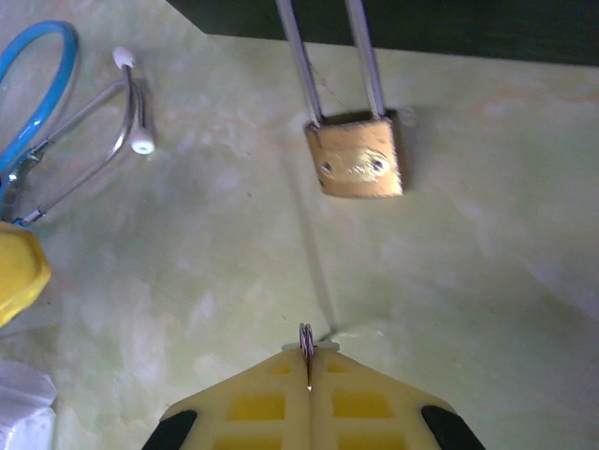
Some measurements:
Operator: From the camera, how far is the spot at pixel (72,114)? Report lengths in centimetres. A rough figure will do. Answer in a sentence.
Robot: From the viewpoint of this photo, the spot at pixel (72,114) is 26 centimetres away.
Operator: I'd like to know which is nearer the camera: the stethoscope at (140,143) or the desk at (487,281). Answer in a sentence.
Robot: Between the stethoscope at (140,143) and the desk at (487,281), the one more in the foreground is the desk.
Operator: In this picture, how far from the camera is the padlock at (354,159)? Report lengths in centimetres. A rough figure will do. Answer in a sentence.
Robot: The distance between the lens and the padlock at (354,159) is 11 centimetres.
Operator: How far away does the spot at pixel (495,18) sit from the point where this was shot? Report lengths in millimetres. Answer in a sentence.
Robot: Relative to the camera, the spot at pixel (495,18) sits at a depth of 97 millimetres.
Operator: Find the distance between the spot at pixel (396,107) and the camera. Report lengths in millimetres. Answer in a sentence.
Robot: Along the camera's viewing axis, the spot at pixel (396,107) is 130 millimetres out.
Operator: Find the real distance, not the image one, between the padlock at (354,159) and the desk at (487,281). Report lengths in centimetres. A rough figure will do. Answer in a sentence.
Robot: The real-world distance between the padlock at (354,159) and the desk at (487,281) is approximately 5 centimetres.
